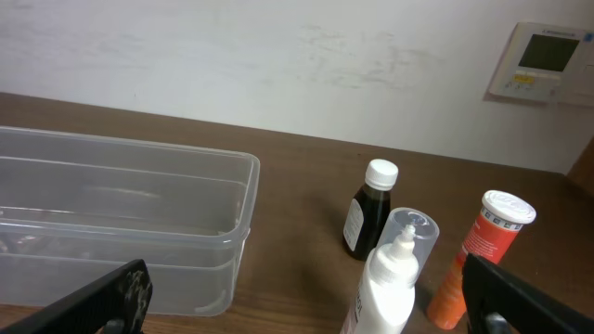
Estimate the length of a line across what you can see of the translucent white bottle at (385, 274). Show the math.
Physical size: about 2.9 cm
Edge pixels: (365, 267), (413, 284)
Size in pixels = sqrt((413 - 365)^2 + (284 - 267)^2) = 51 px
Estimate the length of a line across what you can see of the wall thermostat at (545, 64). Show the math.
Physical size: about 12.7 cm
Edge pixels: (541, 100), (550, 26)
Size in pixels = sqrt((550 - 541)^2 + (100 - 26)^2) = 75 px
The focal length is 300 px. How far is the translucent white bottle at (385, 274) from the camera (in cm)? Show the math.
Depth = focal length * physical size / size in pixels = 300 * 2.9 / 51 = 17.1 cm
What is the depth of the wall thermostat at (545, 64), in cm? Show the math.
Depth = focal length * physical size / size in pixels = 300 * 12.7 / 75 = 50.8 cm
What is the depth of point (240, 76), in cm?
58.0
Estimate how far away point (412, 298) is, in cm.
18.0
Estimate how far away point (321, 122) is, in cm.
61.2
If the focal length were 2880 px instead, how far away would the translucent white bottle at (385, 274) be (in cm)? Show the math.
Depth = focal length * physical size / size in pixels = 2880 * 2.9 / 51 = 163.8 cm
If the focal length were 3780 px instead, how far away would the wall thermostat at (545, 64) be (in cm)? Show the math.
Depth = focal length * physical size / size in pixels = 3780 * 12.7 / 75 = 640.1 cm
